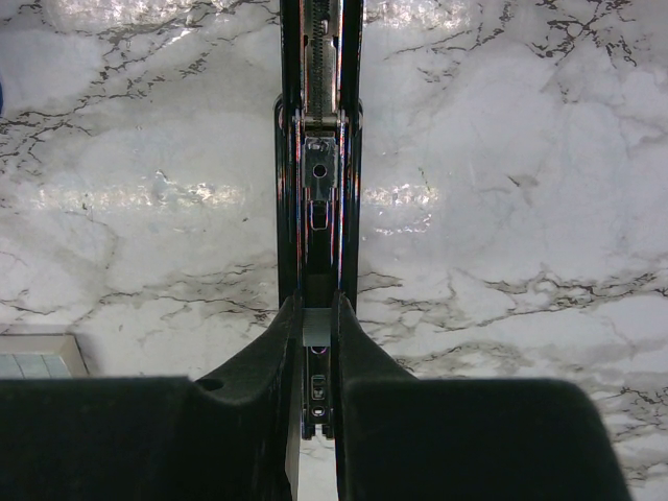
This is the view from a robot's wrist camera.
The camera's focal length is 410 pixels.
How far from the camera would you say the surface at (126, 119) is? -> The distance from the camera to the surface at (126, 119) is 150 millimeters.
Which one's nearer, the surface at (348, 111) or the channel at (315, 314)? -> When the surface at (348, 111) and the channel at (315, 314) are compared by distance to the camera, the closer is the surface at (348, 111).
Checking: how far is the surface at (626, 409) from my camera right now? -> From the lens, the surface at (626, 409) is about 236 millimeters away.
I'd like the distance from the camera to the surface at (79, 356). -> The distance between the camera and the surface at (79, 356) comes out to 194 millimeters.
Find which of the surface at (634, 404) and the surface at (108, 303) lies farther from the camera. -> Measured from the camera, the farther of the surface at (634, 404) and the surface at (108, 303) is the surface at (634, 404).
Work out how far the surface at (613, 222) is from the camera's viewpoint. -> The surface at (613, 222) is at a depth of 180 millimeters.
